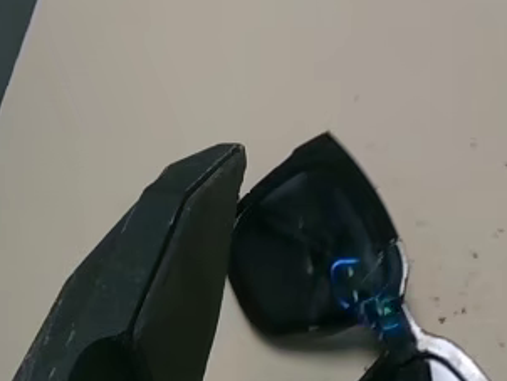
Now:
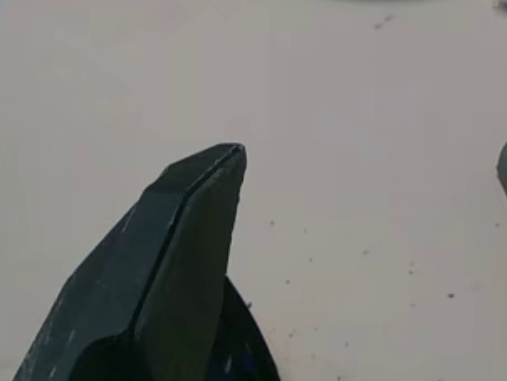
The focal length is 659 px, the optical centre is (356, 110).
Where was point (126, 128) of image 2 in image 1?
[215, 10]
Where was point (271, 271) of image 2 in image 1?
[356, 136]
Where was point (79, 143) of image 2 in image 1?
[175, 21]
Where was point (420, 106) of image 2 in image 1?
[473, 5]
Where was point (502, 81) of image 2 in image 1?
out of view
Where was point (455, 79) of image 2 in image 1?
out of view
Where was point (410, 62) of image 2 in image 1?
out of view
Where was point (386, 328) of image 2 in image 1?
[457, 186]
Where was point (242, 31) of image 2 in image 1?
out of view
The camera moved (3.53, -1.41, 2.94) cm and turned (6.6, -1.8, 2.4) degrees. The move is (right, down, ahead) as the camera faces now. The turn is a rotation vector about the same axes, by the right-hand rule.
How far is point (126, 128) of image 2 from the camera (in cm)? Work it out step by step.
Match in image 1: (215, 10)
Lens distortion: small
With the camera's turn undone = (215, 10) rotated by (-6.6, 1.8, -2.4) degrees = (235, 92)
Disparity in x = 235 - 126 = 109 px
Pixels from centre = 235 - 356 = -121 px
Depth = (focal length · move right - pixels from centre · move ahead) / disparity = (659 · 3.53 - (-121) · 2.94) / 109 = (2326.27 - (-355.74)) / 109 = 2682.01 / 109 = 24.6 cm
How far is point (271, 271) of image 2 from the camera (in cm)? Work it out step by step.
Match in image 1: (356, 136)
Lens distortion: small
With the camera's turn undone = (356, 136) rotated by (-6.6, 1.8, -2.4) degrees = (380, 212)
Disparity in x = 380 - 271 = 109 px
Pixels from centre = 380 - 356 = 24 px
Depth = (focal length · move right - pixels from centre · move ahead) / disparity = (659 · 3.53 - 24 · 2.94) / 109 = (2326.27 - 70.56) / 109 = 2255.71 / 109 = 20.7 cm
